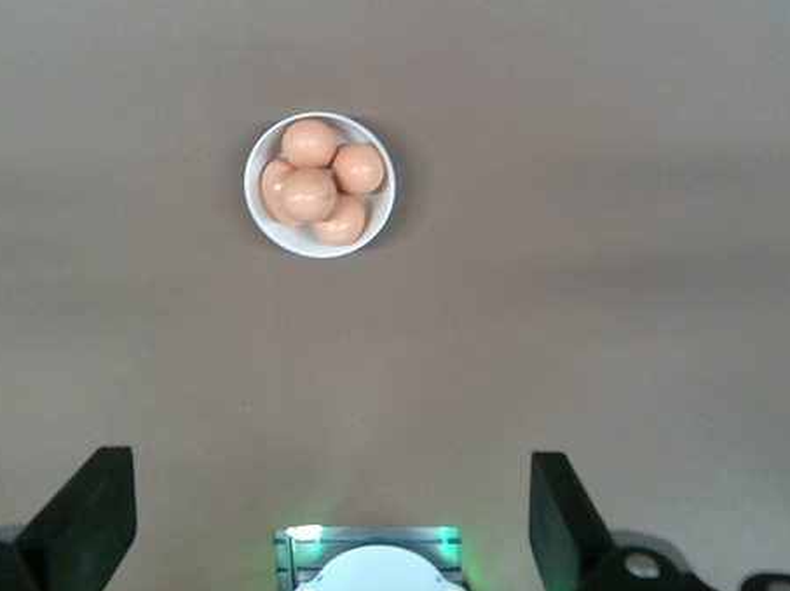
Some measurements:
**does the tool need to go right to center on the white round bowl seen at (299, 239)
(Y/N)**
N

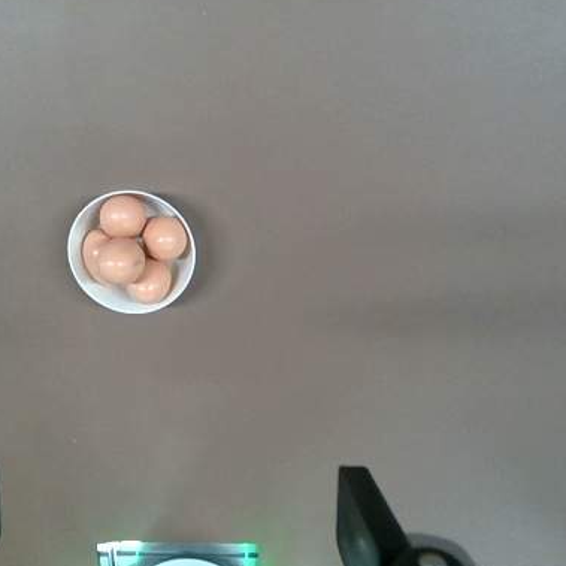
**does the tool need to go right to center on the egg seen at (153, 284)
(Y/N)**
N

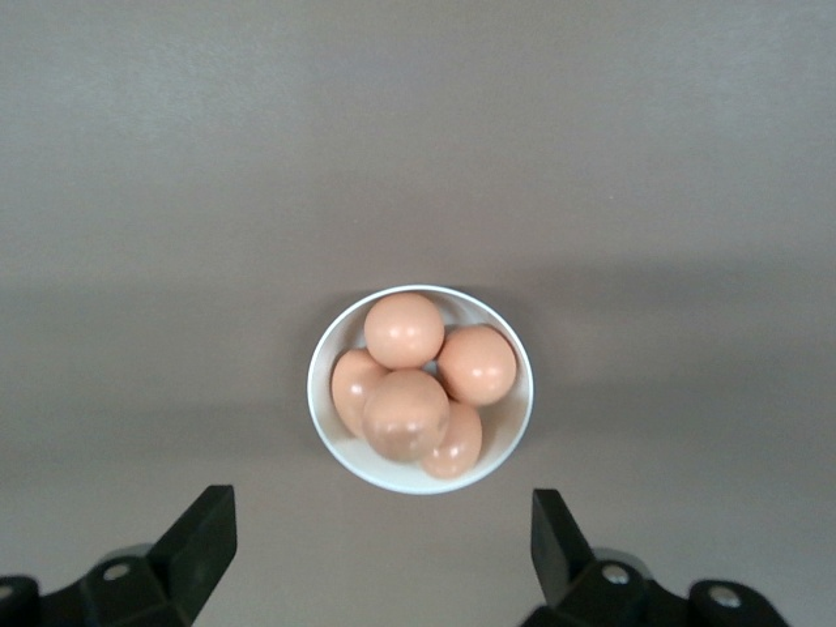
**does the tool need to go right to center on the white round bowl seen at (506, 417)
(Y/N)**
Y

